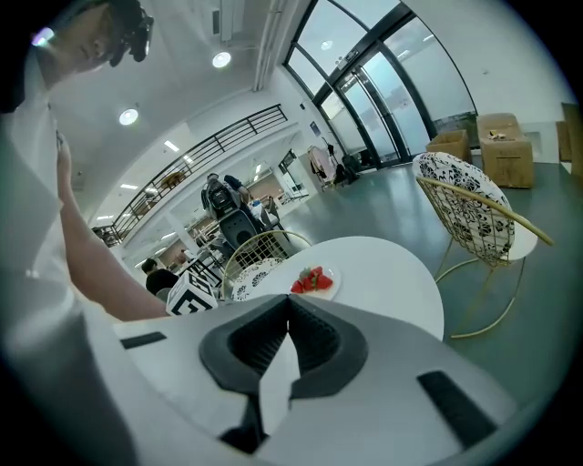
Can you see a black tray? No
plate visible? Yes
